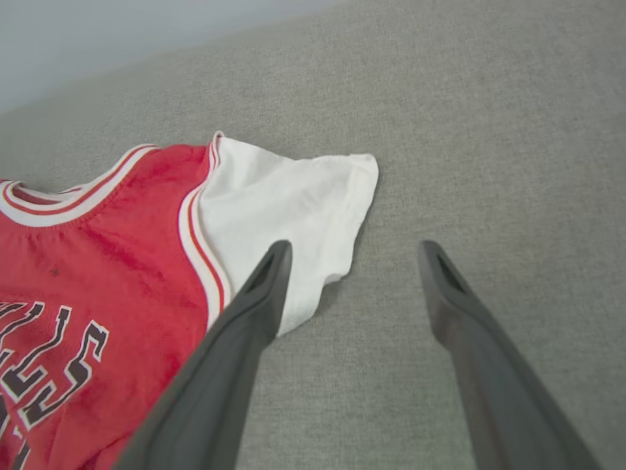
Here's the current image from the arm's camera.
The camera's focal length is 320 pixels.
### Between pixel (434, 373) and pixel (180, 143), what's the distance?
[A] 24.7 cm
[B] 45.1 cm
A

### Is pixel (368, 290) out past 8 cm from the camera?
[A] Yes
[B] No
A

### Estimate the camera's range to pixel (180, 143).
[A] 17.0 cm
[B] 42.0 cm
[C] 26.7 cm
C

